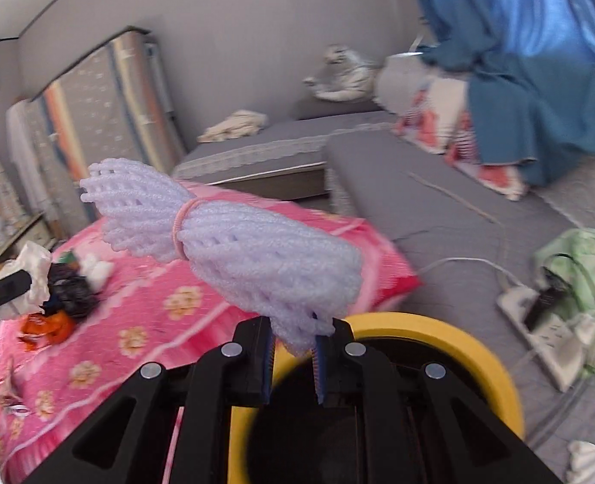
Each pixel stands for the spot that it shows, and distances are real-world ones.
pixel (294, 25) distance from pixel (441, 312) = 240.7 cm
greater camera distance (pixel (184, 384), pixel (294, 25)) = Pixel (294, 25)
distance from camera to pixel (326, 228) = 39.1 cm
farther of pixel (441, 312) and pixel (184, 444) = Pixel (441, 312)
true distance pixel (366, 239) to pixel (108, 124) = 228.5 cm
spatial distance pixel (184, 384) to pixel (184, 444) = 2.6 cm
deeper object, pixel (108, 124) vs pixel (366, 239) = Pixel (108, 124)
